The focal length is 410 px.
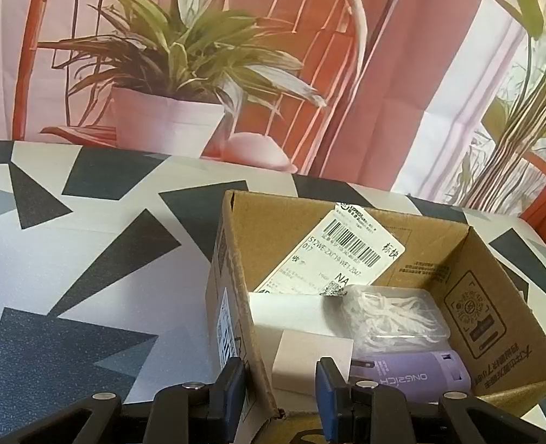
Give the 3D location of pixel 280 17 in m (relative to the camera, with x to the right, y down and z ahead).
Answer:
(0.008, -0.234, 0.421)

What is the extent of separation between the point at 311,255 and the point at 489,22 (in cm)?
40.7

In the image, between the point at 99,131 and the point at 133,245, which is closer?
the point at 133,245

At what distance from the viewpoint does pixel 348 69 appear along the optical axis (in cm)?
46.7

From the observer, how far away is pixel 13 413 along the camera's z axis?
0.618 feet

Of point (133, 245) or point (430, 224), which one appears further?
point (133, 245)

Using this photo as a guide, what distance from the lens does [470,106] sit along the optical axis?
510mm

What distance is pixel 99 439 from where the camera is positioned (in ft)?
0.221

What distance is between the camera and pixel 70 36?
0.400 meters

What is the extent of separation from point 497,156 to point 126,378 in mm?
594

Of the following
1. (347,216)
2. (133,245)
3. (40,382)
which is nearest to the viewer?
(40,382)

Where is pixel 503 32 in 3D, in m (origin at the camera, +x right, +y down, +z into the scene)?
(0.300, -0.262, 0.433)

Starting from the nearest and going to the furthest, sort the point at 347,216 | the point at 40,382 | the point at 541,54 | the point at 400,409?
the point at 400,409
the point at 40,382
the point at 347,216
the point at 541,54

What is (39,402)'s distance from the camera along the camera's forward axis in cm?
20.1

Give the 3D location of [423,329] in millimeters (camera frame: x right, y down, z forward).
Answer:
(116, 81, 289)

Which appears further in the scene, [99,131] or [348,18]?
[99,131]

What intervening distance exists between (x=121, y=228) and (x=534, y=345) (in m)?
0.353

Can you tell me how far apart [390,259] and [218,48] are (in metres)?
0.306

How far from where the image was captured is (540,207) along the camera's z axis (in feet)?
2.039

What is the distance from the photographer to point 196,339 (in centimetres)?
27.9

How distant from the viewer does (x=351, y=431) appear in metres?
0.101

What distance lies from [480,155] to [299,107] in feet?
0.963

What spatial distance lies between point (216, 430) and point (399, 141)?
51.1cm
